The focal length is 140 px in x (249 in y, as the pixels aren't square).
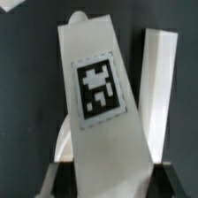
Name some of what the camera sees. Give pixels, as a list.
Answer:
- held leg (99, 93)

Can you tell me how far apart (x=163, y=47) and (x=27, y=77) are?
5.73 inches

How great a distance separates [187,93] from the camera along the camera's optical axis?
0.20 metres

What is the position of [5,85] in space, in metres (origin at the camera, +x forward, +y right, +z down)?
(0.151, -0.102, -0.007)

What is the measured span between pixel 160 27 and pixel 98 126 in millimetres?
134

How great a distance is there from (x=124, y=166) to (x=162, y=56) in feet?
0.33

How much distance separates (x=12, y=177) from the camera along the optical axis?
0.17 metres

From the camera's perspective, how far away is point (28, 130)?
0.16m

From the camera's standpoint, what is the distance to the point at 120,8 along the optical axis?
0.525 feet

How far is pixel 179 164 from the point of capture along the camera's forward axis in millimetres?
215

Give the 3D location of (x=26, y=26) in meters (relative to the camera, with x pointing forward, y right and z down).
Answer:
(0.145, -0.076, -0.042)

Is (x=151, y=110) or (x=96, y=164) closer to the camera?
(x=96, y=164)

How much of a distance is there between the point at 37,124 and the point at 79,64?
102mm

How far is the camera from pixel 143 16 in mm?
166

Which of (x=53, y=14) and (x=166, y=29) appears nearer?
(x=53, y=14)

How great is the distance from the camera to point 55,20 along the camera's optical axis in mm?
150

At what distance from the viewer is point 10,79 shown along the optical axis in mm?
151

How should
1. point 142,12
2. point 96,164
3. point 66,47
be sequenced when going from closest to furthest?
1. point 96,164
2. point 66,47
3. point 142,12
